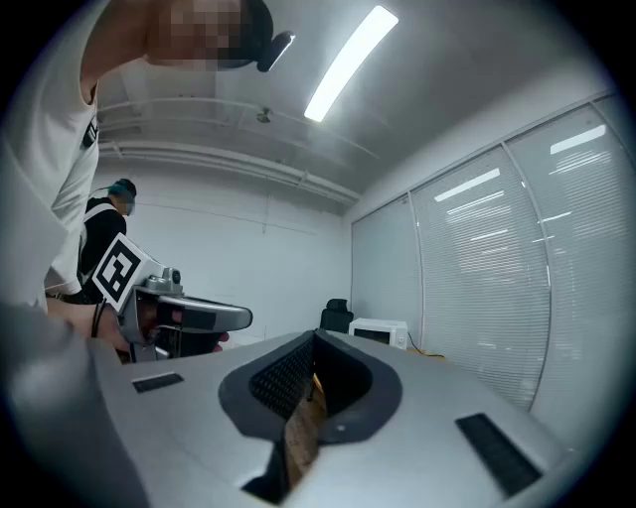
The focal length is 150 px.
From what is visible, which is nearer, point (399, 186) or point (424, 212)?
point (424, 212)

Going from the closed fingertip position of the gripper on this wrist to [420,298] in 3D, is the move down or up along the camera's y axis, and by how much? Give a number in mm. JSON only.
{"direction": "down", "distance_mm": 354}

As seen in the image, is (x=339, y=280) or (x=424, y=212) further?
(x=339, y=280)

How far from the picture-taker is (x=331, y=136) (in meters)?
1.933

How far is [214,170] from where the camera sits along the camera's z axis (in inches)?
72.68

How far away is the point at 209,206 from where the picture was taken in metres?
1.752

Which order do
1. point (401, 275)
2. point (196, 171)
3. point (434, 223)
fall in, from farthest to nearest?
1. point (196, 171)
2. point (401, 275)
3. point (434, 223)

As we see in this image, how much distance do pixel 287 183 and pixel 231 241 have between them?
111.4 cm

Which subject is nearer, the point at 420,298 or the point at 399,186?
the point at 420,298

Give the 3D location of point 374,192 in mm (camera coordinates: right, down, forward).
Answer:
(801, -897, 2003)

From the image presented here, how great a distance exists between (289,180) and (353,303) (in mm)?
1958

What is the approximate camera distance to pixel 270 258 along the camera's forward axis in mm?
1992

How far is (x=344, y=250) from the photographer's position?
2463 mm

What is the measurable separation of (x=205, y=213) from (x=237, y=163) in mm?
795

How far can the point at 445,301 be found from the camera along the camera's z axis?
102.9 centimetres

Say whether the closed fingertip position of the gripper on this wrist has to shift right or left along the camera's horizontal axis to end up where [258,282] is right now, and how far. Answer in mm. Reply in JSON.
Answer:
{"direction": "left", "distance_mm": 768}

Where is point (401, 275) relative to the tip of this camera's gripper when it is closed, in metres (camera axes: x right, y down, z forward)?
(0.904, 0.165, 1.382)

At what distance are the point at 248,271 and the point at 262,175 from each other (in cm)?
129.2

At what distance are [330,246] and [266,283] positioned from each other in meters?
1.134

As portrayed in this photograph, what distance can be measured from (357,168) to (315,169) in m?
0.723

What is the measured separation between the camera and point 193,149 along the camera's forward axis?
1296mm

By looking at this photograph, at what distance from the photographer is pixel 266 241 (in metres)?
2.015

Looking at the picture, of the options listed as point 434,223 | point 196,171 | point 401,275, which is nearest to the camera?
point 434,223

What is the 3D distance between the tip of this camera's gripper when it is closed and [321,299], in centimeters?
213.5

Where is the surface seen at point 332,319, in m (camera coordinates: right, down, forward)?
(0.187, 0.877, 1.930)

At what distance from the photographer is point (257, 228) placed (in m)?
1.997

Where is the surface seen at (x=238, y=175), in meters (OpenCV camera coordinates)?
(-1.230, -1.241, 2.009)
